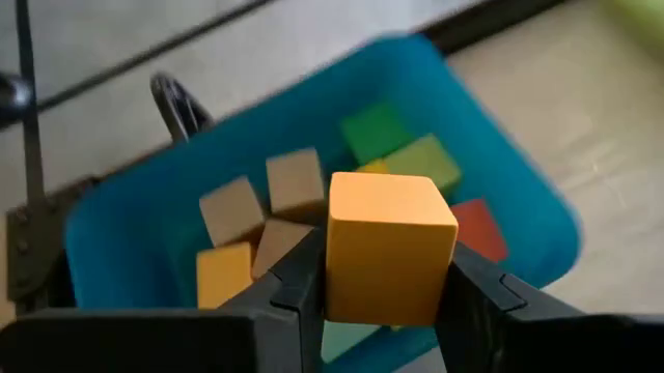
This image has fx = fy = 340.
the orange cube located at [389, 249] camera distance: 7.7 cm
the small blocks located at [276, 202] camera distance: 17.5 cm
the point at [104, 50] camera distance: 152.9 cm
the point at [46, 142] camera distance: 138.0 cm
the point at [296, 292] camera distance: 6.7 cm
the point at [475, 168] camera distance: 15.5 cm
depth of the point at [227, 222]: 17.6 cm
